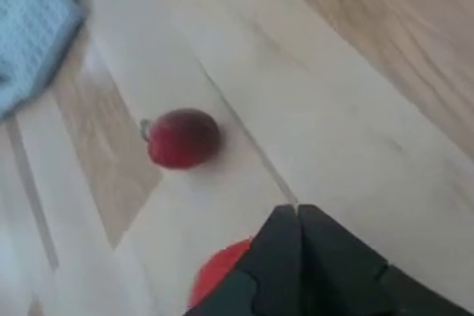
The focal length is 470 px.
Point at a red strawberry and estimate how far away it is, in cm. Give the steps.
Location: (183, 134)
Edge pixels: (147, 150), (218, 127)
Span in pixels = √((218 - 147)² + (150 - 127)²) = 75 px
Physical span ≈ 2.5 cm
Distance = focal length · physical span / span in pixels = 470 · 2.5 / 75 = 15.7 cm
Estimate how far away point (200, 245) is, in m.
0.169
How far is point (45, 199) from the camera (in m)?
0.259
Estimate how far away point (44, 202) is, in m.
0.259
